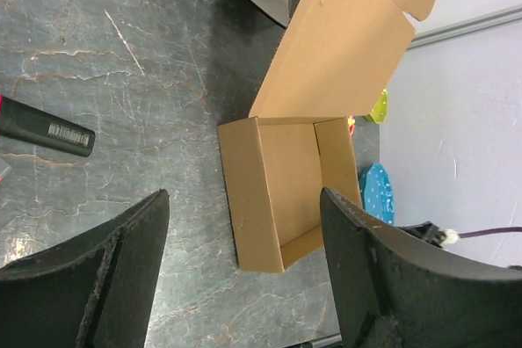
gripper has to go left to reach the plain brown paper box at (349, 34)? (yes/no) No.
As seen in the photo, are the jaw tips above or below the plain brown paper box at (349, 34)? Below.
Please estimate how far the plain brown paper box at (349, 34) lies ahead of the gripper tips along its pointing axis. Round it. Roughly 0.30m.
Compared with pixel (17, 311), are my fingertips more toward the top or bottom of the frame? Top.
